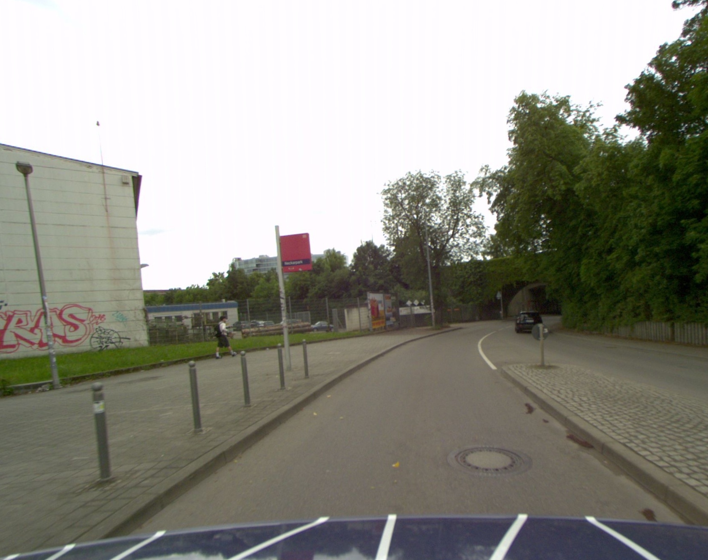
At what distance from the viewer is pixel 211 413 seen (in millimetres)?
6745

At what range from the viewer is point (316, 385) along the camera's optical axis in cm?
881

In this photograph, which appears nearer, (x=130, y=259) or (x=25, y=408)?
(x=25, y=408)

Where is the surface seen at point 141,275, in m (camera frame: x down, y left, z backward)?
(-0.10, 10.27, -20.32)

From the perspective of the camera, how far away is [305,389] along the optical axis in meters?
8.33

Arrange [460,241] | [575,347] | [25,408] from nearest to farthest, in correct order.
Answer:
1. [25,408]
2. [575,347]
3. [460,241]

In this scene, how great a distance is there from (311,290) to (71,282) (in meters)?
41.5

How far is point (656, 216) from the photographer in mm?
12349

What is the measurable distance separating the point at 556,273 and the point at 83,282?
26.6m

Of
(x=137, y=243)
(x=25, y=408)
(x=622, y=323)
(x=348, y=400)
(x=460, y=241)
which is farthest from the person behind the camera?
(x=460, y=241)

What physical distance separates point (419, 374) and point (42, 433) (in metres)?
7.77

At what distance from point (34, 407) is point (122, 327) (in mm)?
10655

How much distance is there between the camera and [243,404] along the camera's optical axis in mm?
7322

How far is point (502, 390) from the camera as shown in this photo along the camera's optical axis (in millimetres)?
7470

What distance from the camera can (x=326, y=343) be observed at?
71.7ft

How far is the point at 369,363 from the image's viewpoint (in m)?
12.4

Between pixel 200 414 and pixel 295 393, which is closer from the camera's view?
pixel 200 414

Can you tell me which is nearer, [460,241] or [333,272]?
[460,241]

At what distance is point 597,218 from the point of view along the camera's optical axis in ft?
67.1

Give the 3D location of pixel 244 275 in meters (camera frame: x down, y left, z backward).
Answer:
(-0.41, 20.65, -78.15)

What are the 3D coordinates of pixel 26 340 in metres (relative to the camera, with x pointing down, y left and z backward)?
(2.71, 13.91, -18.01)

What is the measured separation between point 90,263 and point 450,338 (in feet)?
61.9

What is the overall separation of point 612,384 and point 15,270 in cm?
2247
